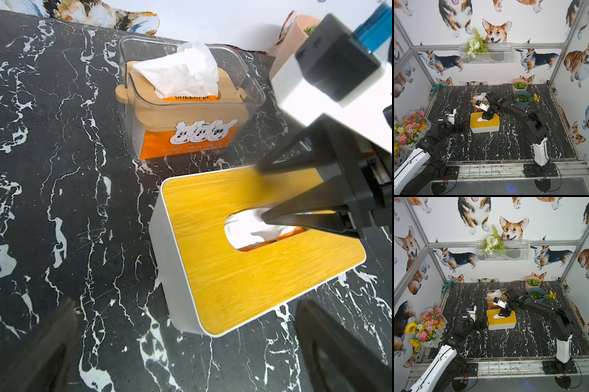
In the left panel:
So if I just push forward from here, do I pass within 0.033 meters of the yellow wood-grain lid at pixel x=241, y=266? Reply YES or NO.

NO

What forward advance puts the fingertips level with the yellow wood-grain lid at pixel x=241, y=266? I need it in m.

0.080

